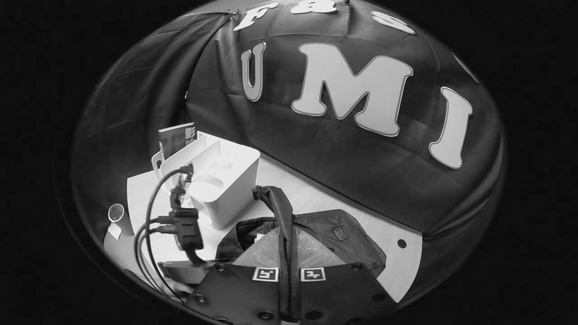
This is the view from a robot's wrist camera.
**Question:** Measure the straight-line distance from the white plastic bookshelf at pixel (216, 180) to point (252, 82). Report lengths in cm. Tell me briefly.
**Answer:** It comes to 49.4 centimeters.

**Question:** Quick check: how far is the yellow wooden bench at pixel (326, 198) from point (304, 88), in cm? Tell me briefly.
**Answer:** About 47.8 centimeters, straight-line.

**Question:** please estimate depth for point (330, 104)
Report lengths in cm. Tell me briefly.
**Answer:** 39.2 centimeters, roughly.

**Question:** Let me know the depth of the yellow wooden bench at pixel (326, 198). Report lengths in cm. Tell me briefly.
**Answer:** Approximately 56.7 centimeters.

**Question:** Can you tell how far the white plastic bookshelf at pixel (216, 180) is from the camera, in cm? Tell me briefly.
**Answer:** 33.8 centimeters.

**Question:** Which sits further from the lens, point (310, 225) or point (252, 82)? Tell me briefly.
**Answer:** Point (252, 82) is further.

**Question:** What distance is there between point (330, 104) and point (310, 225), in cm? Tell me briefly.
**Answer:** Approximately 41.0 centimeters.

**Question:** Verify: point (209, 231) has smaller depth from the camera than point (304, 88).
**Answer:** yes

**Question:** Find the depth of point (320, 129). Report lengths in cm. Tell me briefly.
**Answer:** That's 47.1 centimeters.

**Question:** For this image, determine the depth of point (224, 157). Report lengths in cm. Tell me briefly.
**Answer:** Point (224, 157) sits about 40.0 centimeters away.

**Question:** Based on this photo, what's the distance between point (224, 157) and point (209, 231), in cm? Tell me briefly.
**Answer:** Close to 25.9 centimeters.

